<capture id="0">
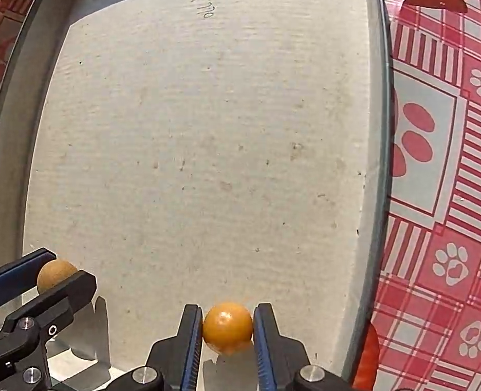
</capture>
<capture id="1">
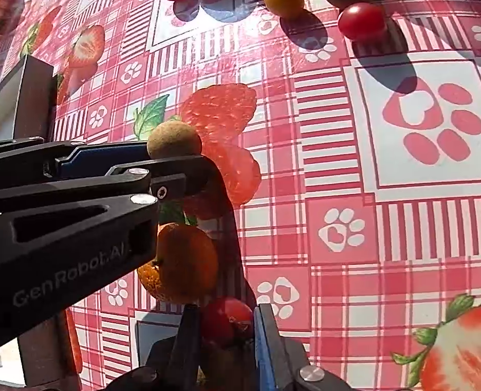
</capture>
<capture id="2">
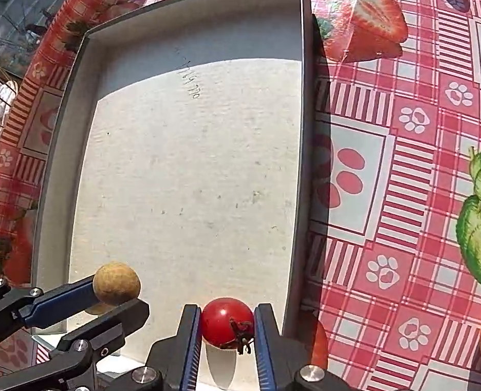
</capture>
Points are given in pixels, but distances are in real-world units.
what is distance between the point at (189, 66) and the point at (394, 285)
~21.2cm
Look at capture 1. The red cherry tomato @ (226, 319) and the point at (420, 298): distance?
~8.0cm
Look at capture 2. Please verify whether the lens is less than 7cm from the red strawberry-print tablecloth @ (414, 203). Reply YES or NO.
NO
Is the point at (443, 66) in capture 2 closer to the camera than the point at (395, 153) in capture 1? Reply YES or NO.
NO
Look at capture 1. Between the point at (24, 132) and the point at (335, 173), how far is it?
~23.4cm
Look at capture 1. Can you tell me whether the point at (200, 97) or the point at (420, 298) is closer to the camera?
The point at (420, 298)
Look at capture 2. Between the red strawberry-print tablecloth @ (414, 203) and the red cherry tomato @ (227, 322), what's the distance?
~12.3cm
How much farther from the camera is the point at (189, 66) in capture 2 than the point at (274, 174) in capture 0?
9.9cm
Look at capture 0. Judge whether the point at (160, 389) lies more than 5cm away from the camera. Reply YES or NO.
YES
